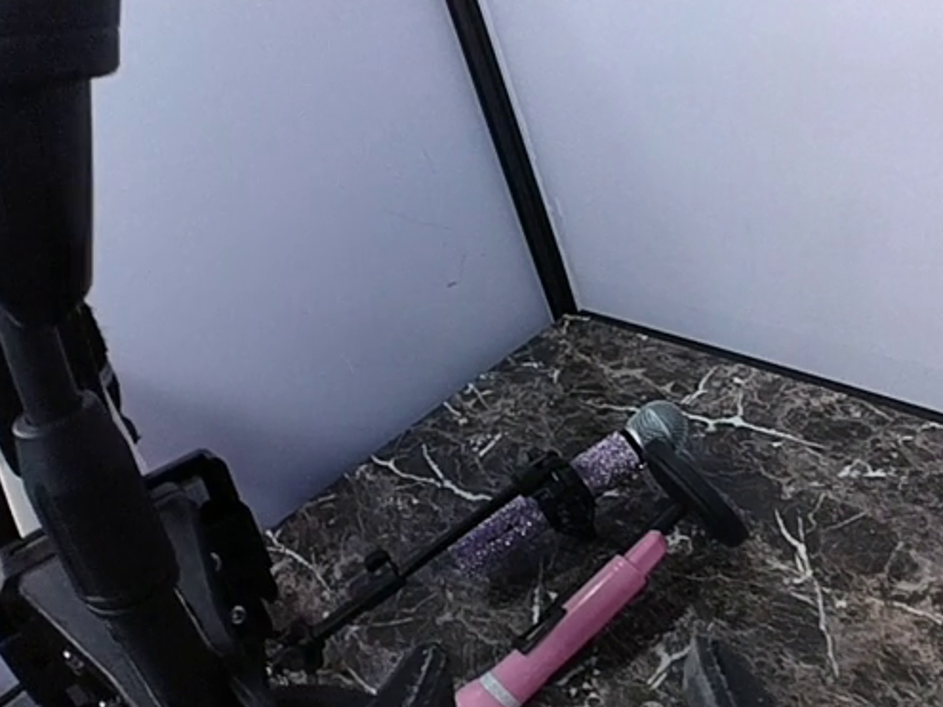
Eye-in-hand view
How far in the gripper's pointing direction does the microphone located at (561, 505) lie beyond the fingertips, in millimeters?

About 351 millimeters along the axis.

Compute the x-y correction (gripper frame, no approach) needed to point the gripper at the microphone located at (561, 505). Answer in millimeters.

Move the gripper 7 millimeters left and 260 millimeters down.

